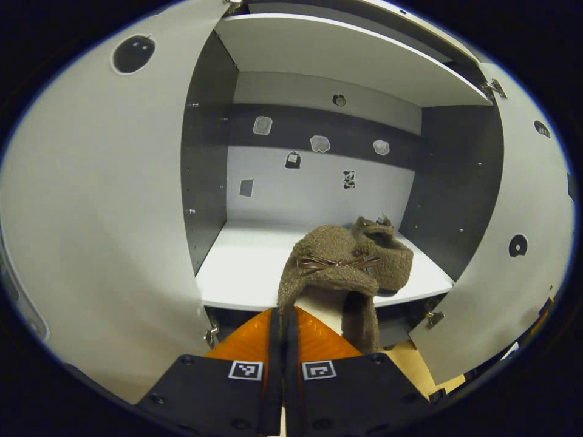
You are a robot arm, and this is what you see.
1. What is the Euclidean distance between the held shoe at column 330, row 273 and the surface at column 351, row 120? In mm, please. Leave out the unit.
476
